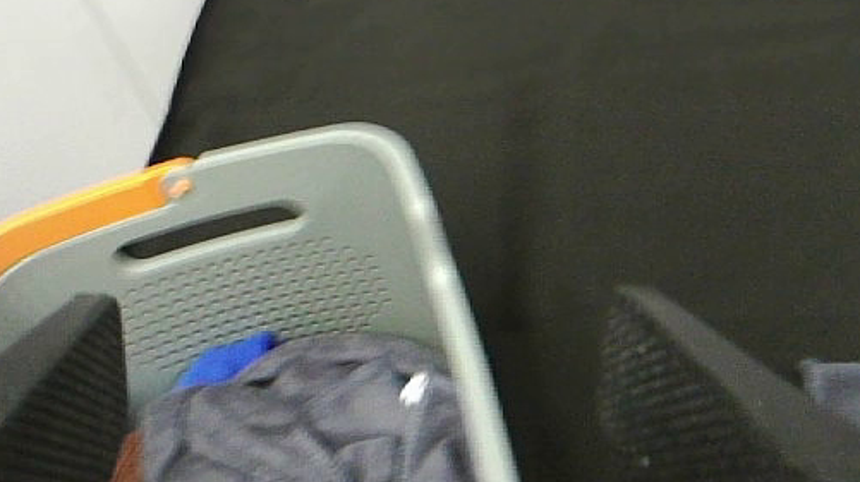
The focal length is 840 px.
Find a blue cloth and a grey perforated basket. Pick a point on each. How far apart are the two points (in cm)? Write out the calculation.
Blue cloth: at (217, 364), depth: about 54.0 cm
Grey perforated basket: at (351, 256), depth: about 51.1 cm
Offset across the image: about 11.2 cm
Depth offset = 54.0 - 51.1 = 2.9 cm
Distance = sqrt(offset across the image^2 + depth offset^2) = sqrt(11.2^2 + 2.9^2) = 11.6 cm
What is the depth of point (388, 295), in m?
0.528
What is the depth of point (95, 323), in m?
0.106
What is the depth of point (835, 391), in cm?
47.0
